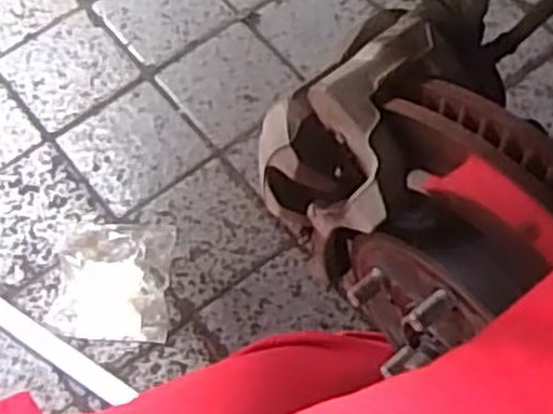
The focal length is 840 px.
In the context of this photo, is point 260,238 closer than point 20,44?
Yes

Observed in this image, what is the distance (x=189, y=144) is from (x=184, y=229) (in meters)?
0.120

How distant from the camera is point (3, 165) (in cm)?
102.0

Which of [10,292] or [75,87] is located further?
[75,87]

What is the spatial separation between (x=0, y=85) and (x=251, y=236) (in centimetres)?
38.5

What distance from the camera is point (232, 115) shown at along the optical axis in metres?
1.067

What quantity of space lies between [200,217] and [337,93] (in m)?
0.604

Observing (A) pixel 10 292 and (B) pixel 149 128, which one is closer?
(A) pixel 10 292

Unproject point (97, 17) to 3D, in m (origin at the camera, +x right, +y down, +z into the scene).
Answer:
(-0.240, -0.254, 1.133)

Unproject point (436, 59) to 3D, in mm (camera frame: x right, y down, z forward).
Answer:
(79, -73, 419)

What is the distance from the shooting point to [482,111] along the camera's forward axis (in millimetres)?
387

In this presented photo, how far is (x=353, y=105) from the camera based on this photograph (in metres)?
0.411

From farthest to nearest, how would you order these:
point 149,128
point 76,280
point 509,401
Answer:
1. point 149,128
2. point 76,280
3. point 509,401

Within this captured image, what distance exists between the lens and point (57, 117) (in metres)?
1.056

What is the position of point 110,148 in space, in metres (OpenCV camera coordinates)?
(-0.205, -0.072, 1.041)

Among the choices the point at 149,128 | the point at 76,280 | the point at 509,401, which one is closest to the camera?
the point at 509,401

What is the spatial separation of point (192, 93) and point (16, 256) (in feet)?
0.989

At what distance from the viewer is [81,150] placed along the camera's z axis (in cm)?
103.4

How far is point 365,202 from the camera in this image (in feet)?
1.375

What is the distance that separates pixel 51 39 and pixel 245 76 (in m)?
0.262

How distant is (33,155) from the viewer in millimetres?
1031

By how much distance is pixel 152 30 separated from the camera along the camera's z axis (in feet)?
3.700

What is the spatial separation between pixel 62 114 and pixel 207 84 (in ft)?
0.614
